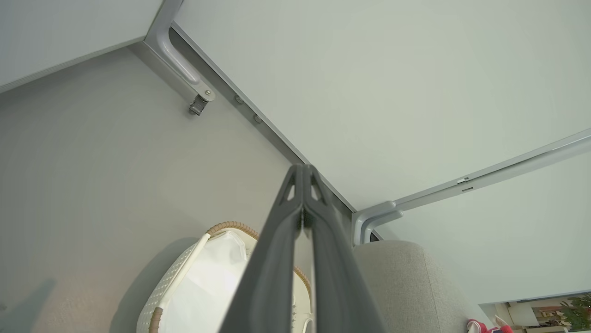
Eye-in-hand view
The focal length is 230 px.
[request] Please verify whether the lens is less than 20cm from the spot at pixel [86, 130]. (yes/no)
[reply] no
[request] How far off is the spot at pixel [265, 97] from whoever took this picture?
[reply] roughly 69.2cm
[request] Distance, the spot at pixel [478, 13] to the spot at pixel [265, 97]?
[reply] roughly 54.7cm
